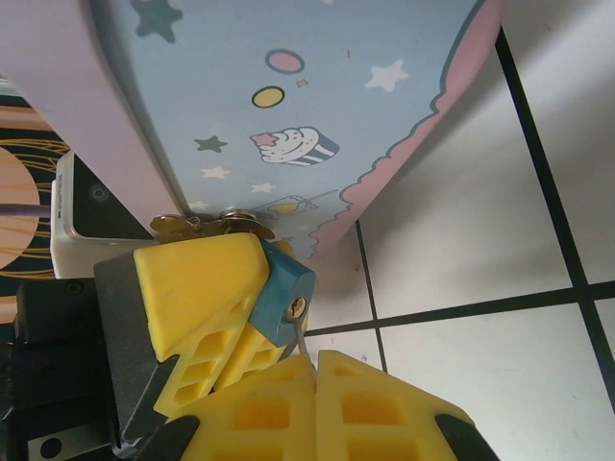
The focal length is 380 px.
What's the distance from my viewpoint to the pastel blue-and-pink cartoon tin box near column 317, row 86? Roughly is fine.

7cm.

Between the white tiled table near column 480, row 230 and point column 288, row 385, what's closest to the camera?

Point column 288, row 385.

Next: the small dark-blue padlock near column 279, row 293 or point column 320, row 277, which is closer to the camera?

The small dark-blue padlock near column 279, row 293.

